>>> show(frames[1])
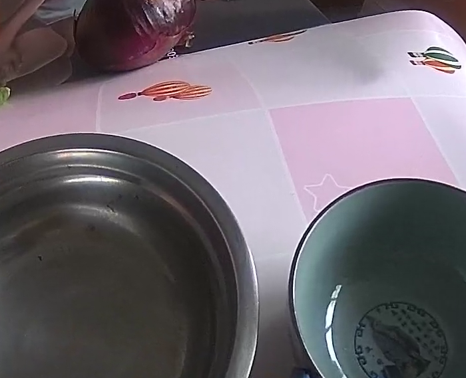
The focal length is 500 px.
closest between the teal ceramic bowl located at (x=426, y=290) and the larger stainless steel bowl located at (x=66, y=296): teal ceramic bowl
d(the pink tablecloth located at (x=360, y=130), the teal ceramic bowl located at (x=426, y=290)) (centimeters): 14
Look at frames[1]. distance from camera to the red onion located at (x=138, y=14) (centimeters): 35
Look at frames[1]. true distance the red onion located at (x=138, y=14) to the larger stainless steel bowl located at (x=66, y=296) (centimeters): 22
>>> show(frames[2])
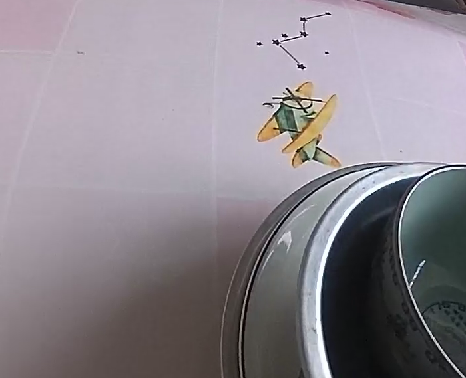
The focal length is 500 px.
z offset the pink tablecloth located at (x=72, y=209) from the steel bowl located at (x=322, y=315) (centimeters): 9
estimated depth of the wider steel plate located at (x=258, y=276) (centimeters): 16
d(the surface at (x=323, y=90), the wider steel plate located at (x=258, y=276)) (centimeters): 18
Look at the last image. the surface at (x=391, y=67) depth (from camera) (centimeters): 34
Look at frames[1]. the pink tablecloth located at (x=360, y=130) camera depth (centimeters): 30
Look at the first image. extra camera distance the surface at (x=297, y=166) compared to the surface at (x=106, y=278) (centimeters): 6
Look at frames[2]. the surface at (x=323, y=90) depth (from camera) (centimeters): 31
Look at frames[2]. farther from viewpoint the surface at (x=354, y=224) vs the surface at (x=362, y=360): surface at (x=354, y=224)
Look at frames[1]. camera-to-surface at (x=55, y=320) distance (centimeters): 21
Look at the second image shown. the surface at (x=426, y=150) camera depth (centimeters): 30
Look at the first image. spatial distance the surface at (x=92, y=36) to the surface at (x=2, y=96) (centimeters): 8
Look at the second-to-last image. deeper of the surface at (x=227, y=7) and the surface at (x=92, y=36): surface at (x=227, y=7)
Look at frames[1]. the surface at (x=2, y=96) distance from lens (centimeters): 36
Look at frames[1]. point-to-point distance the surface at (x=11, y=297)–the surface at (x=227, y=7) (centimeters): 35
